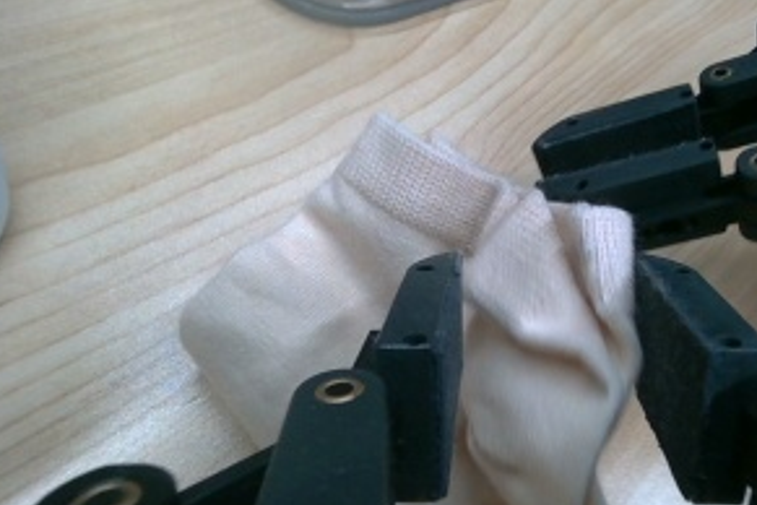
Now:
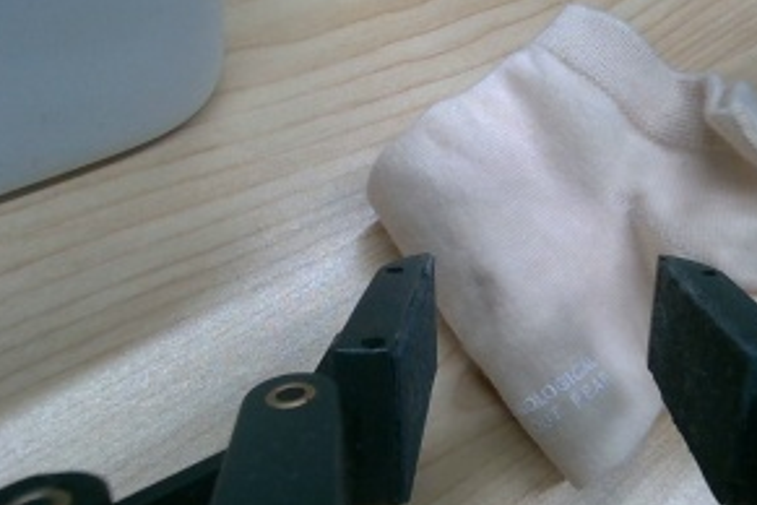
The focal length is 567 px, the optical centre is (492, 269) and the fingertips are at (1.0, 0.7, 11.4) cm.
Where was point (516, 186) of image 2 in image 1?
[337, 328]
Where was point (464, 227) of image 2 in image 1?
[283, 382]
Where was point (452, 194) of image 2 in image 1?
[266, 347]
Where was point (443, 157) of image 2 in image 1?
[253, 307]
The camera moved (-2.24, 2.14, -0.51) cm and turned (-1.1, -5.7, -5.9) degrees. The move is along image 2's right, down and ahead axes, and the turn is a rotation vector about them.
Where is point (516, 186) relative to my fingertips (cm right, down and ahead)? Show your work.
In image 1: (337, 328)
Lens distortion: small
Corrected for the turn = (337, 328) rotated by (1.1, 5.7, 5.9) degrees = (392, 303)
Shift in x = 392 − 516 = -124 px
Pixels from centre = 392 − 492 = -100 px
Depth = (focal length × move right − pixels from centre × move ahead) / shift = (567 × (-2.24) − (-100) × (-0.51)) / (-124) = (-1270.08 − 51) / (-124) = -1321.08 / (-124) = 10.7 cm
Right of the camera = (x − centre x) × depth / focal length = (516 − 492) × 10.7 / 567 = 0.5 cm
Down from the camera = (y − centre y) × depth / focal length = (186 − 269) × 10.7 / 567 = -1.6 cm
Offset = (right, down, depth) − fingertips = (0.5, -1.6, 10.7) − (1.0, 0.7, 11.4) = (-0.5, -2.3, -0.7) cm
Is that point where the fingertips would close? no
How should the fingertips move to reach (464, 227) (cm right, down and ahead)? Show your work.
In image 1: (283, 382)
Lens distortion: small
Corrected for the turn = (283, 382) rotated by (1.1, 5.7, 5.9) degrees = (336, 349)
Shift in x = 336 − 464 = -128 px
Pixels from centre = 336 − 492 = -156 px
Depth = (focal length × move right − pixels from centre × move ahead) / shift = (567 × (-2.24) − (-156) × (-0.51)) / (-128) = (-1270.08 − 79.56) / (-128) = -1349.64 / (-128) = 10.5 cm
Right of the camera = (x − centre x) × depth / focal length = (464 − 492) × 10.5 / 567 = -0.5 cm
Down from the camera = (y − centre y) × depth / focal length = (227 − 269) × 10.5 / 567 = -0.8 cm
Offset = (right, down, depth) − fingertips = (-0.5, -0.8, 10.5) − (1.0, 0.7, 11.4) = (-1.5, -1.5, -0.9) cm
Is that point where the fingertips would close? maybe
